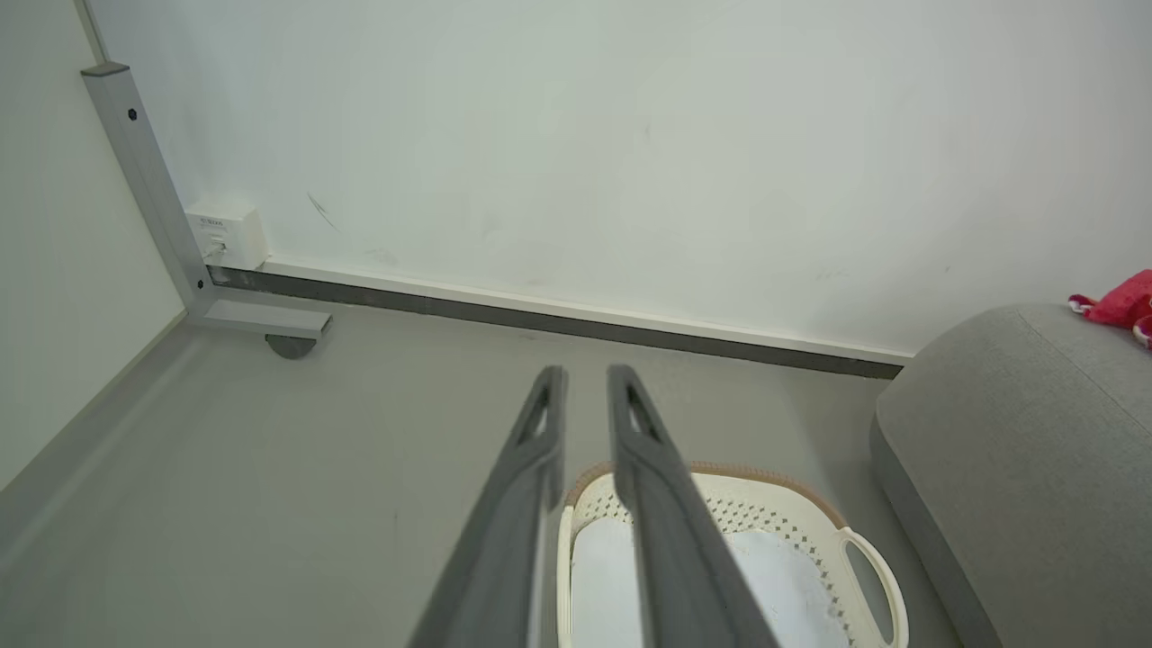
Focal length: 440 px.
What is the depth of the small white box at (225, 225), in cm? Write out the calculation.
Real size ≈ 10.1 cm
Endpoints: (219, 203), (237, 268)
Apparent size = √((237 − 219)² + (268 − 203)²) = 67 px
Depth = focal length × real size ÷ apparent size = 440 × 10.1 ÷ 67 = 66.3 cm
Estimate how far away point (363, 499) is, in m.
0.532
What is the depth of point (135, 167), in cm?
47.1
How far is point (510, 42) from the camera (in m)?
0.539
